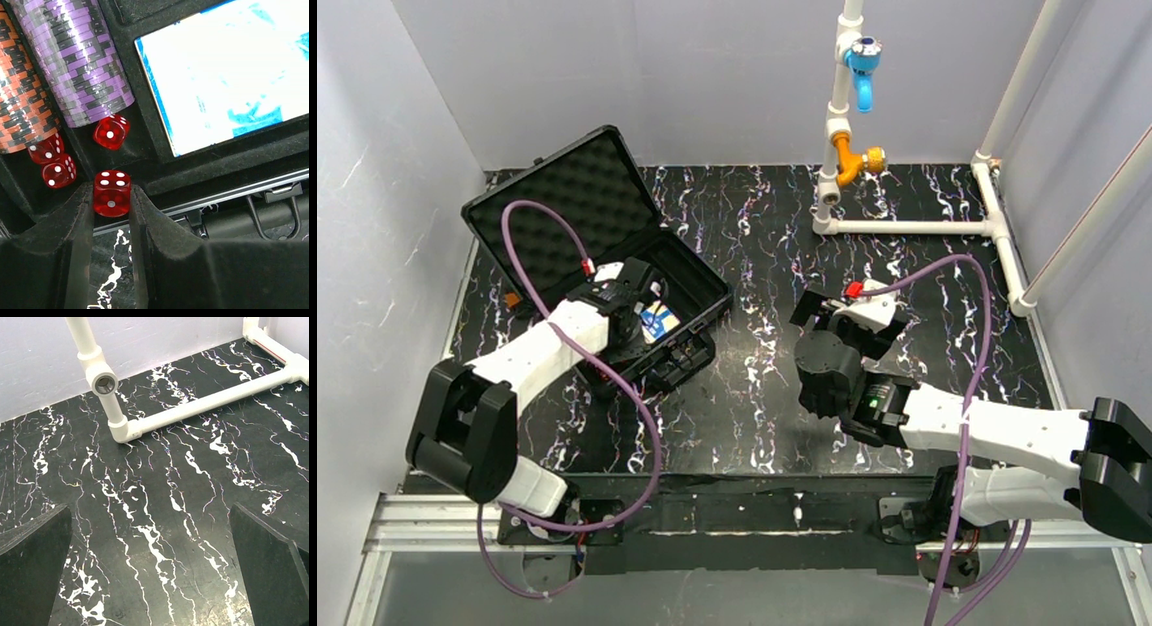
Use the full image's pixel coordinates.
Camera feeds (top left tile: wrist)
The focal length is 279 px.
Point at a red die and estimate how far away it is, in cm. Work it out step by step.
Pixel: (111, 188)
Edge pixels: (111, 217), (113, 170)
Size in pixels = sqrt((113 - 111)**2 + (217 - 170)**2) = 47 px
Actual size ~ 2.4 cm
Distance = focal length * actual size / size in pixels = 279 * 2.4 / 47 = 14.2 cm
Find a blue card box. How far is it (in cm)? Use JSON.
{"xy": [246, 64], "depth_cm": 13.3}
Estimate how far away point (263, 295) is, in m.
0.030
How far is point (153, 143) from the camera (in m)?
0.167
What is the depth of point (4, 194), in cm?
17.2
